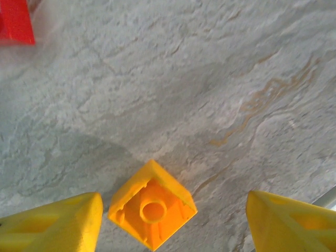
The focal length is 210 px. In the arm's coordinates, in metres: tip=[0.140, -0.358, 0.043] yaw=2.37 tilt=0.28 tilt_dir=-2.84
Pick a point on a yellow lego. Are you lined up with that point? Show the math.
Yellow lego: at (152, 210)
Spot straight below the gripper: (170, 191)
Offset right in the picture ≈ -0.009 m
Offset up in the picture ≈ -0.010 m
Picture right, in the arm's axes = (cos(yaw), sin(yaw)) = (cos(2.37), sin(2.37)) = (-0.717, 0.697)
Picture up, in the arm's axes = (-sin(yaw), cos(yaw)) = (-0.697, -0.717)
Move = offset right × picture right + offset up × picture up = -0.009 × (-0.717, 0.697) + (-0.010) × (-0.697, -0.717) = (0.013, 0.001) m
Goal = tip + move = (0.140, -0.358) + (0.013, 0.001) = (0.153, -0.357) m
Length of the move = √(0.013² + 0.001²) = 0.013 m
Lined up (within 0.02 m)? 0.013 < 0.02, so yes
